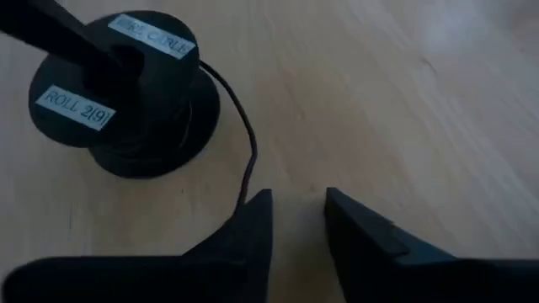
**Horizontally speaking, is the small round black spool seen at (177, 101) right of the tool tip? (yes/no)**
no

